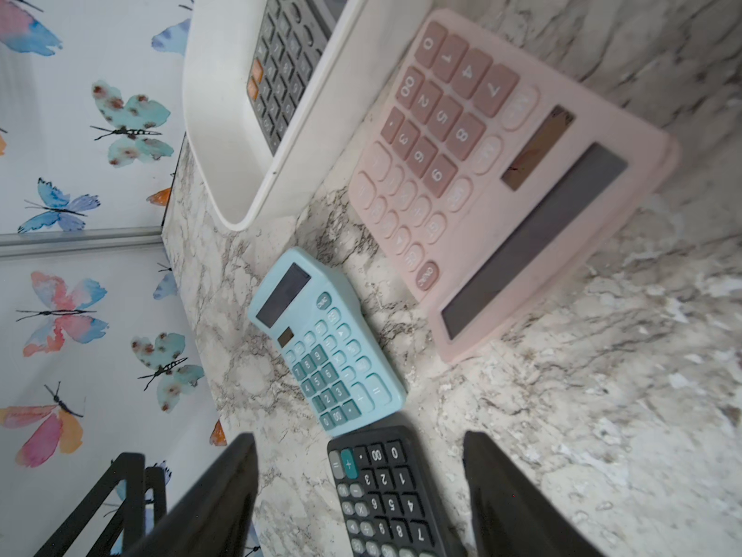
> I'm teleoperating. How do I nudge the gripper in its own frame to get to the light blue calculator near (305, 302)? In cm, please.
left: 4.2 centimeters; down: 4.9 centimeters; forward: 16.5 centimeters
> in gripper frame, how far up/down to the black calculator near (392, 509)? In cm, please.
down: 16.7 centimeters
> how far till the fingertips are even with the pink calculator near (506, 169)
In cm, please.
8.6 centimeters
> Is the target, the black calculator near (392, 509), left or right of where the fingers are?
right
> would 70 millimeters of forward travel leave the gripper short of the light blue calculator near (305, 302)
yep
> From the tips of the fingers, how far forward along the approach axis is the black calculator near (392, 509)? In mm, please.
77 millimeters
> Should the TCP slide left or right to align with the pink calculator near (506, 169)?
right
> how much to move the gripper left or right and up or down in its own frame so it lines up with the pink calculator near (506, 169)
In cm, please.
right: 6.9 centimeters; up: 6.5 centimeters
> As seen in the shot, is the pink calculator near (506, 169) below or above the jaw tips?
above
